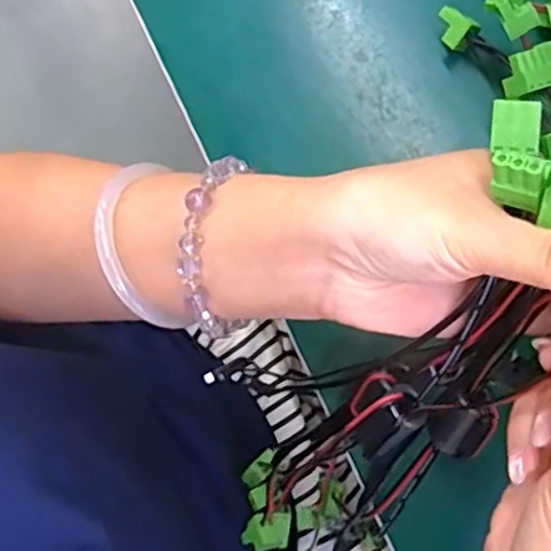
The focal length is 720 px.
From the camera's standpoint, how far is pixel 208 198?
0.26 metres

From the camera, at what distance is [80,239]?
29.1cm

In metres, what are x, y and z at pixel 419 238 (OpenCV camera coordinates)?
(0.043, -0.011, 0.210)

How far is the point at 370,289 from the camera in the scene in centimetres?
23.2

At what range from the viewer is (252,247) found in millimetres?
242

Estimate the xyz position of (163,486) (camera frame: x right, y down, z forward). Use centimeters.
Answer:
(-4.7, 9.2, 34.8)

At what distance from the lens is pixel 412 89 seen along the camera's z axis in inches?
13.85

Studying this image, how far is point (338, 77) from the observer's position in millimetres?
357

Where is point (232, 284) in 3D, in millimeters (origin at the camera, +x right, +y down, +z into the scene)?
(-13, 2, 255)

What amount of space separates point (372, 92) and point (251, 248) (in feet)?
0.50

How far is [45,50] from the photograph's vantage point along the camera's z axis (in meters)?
1.34

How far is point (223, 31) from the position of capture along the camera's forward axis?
0.37 meters

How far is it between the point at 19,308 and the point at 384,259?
17.7 cm

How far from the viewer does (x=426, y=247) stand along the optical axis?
0.21 m
